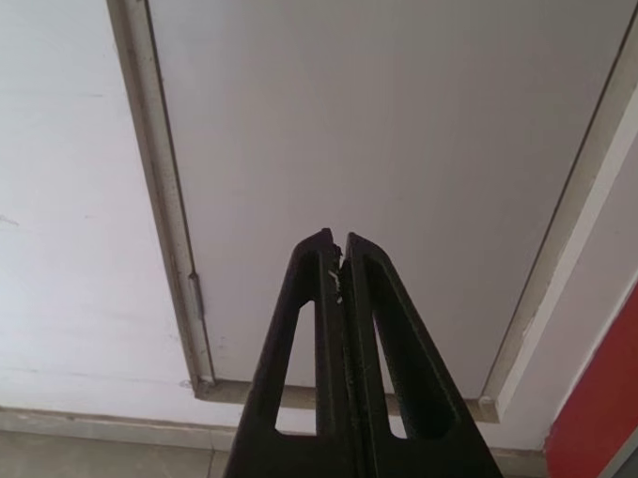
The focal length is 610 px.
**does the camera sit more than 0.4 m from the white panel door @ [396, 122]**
Yes.

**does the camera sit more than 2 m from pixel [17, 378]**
No.

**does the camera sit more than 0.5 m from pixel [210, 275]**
Yes.

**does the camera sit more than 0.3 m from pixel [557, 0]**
Yes.

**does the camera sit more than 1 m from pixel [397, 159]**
No.

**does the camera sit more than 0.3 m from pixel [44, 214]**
Yes.

